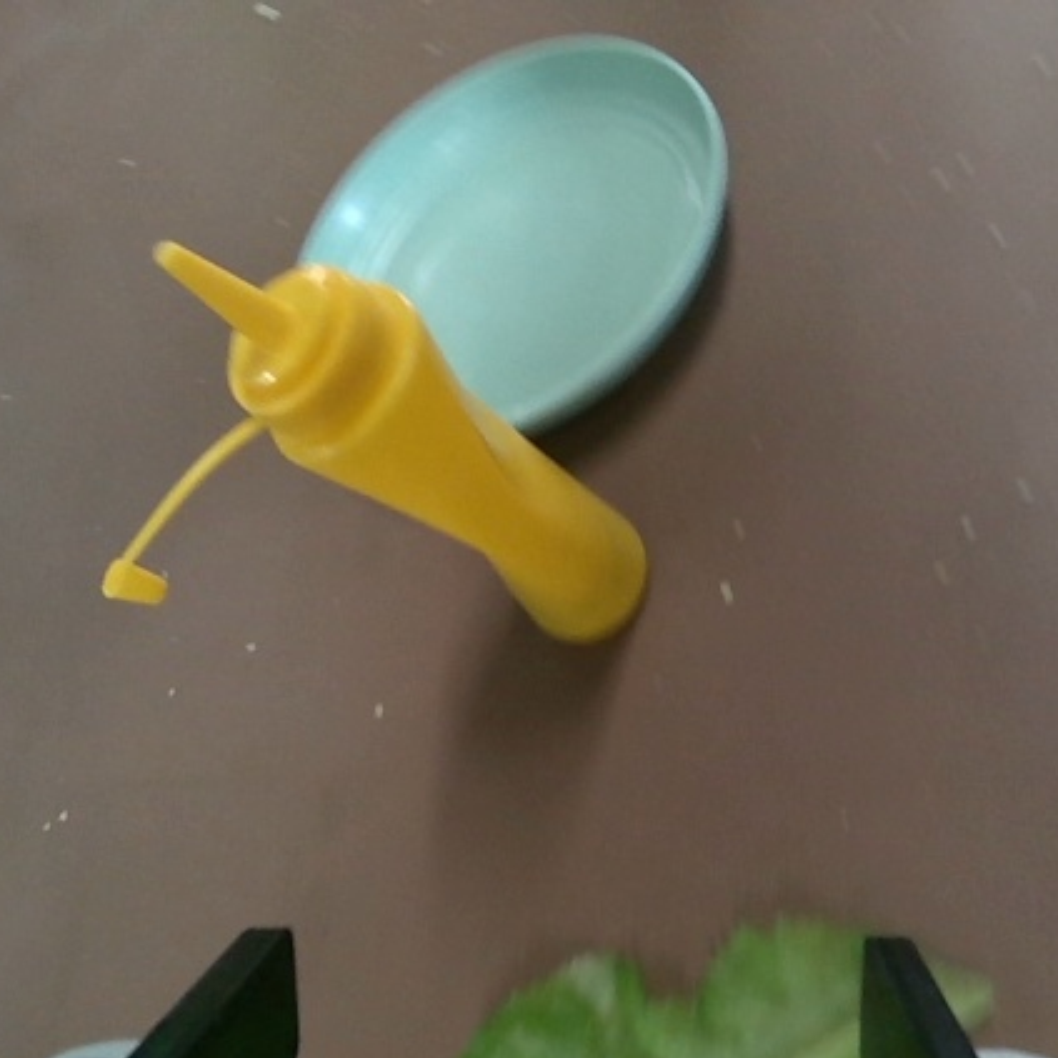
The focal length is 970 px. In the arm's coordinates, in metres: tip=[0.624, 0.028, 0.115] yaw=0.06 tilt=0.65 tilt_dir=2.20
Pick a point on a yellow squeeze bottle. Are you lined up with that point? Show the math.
Yellow squeeze bottle: pixel (336, 363)
Where the gripper would land, going straight down: (772, 982)
Offset right in the picture ≈ -0.044 m
Offset up in the picture ≈ 0.116 m
Picture right, in the arm's axes = (cos(yaw), sin(yaw)) = (cos(0.06), sin(0.06)) = (0.998, 0.060)
Picture up, in the arm's axes = (-sin(yaw), cos(yaw)) = (-0.060, 0.998)
Move = offset right · picture right + offset up · picture up = -0.044 · (0.998, 0.060) + 0.116 · (-0.060, 0.998) = (-0.051, 0.113) m
Goal = tip + move = (0.624, 0.028) + (-0.051, 0.113) = (0.573, 0.141) m
Length of the move = √((-0.051)² + 0.113²) = 0.124 m
Lined up (within 0.02 m)? 0.124 ≥ 0.02, so no
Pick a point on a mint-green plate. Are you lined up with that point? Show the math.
Mint-green plate: pixel (541, 201)
Where the gripper would land, going straight down: (772, 982)
Offset right in the picture ≈ -0.078 m
Offset up in the picture ≈ 0.311 m
Picture right, in the arm's axes = (cos(yaw), sin(yaw)) = (cos(0.06), sin(0.06)) = (0.998, 0.060)
Picture up, in the arm's axes = (-sin(yaw), cos(yaw)) = (-0.060, 0.998)
Move = offset right · picture right + offset up · picture up = -0.078 · (0.998, 0.060) + 0.311 · (-0.060, 0.998) = (-0.097, 0.306) m
Goal = tip + move = (0.624, 0.028) + (-0.097, 0.306) = (0.527, 0.334) m
Length of the move = √((-0.097)² + 0.306²) = 0.321 m
Lined up (within 0.02 m)? 0.321 ≥ 0.02, so no
